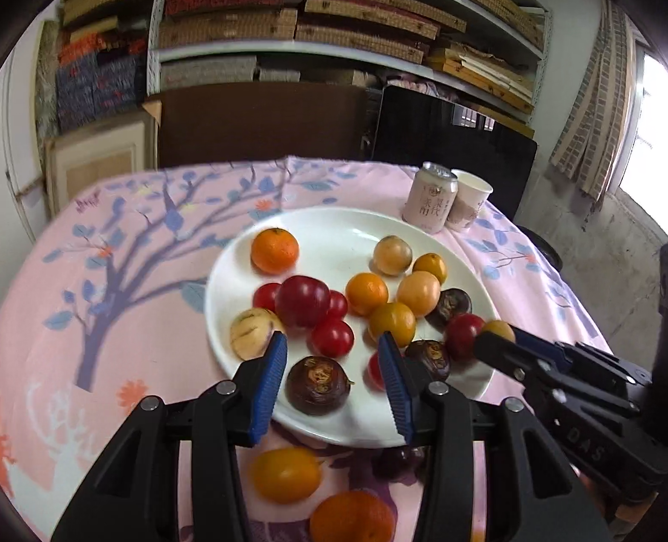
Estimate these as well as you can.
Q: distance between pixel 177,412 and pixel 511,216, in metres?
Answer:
1.680 metres
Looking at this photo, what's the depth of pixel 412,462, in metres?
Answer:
0.125 metres
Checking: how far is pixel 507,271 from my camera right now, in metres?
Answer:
0.322 metres
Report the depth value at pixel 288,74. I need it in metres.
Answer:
0.821 metres
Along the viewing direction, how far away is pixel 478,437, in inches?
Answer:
2.4 inches
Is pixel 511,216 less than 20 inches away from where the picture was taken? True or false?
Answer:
false
